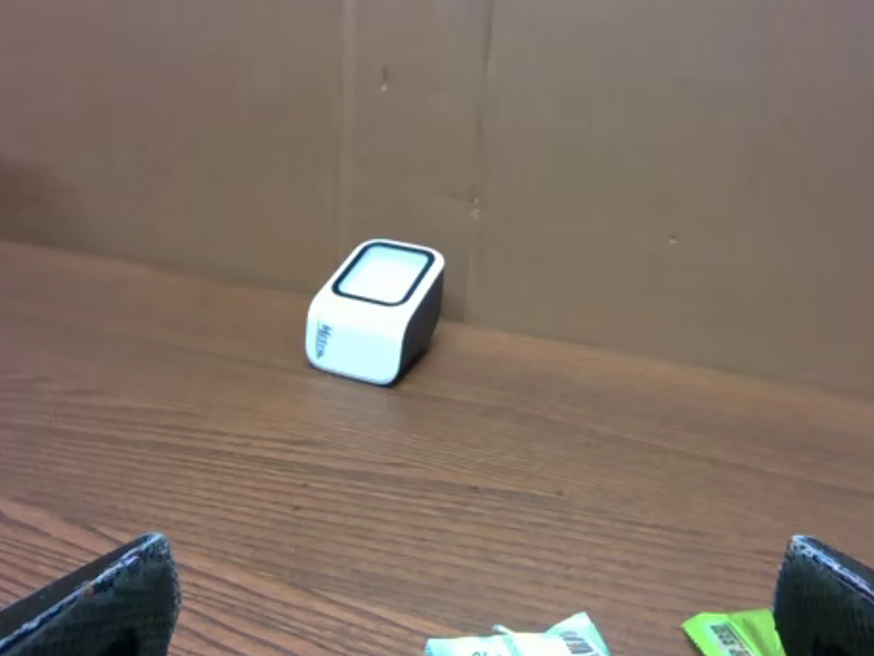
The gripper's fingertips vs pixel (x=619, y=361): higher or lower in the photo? lower
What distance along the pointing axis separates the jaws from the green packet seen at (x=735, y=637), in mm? roughly 145 millimetres
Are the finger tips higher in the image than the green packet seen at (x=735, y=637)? yes
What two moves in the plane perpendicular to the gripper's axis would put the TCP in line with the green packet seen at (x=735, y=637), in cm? 12.9 centimetres to the right, 18.8 centimetres down
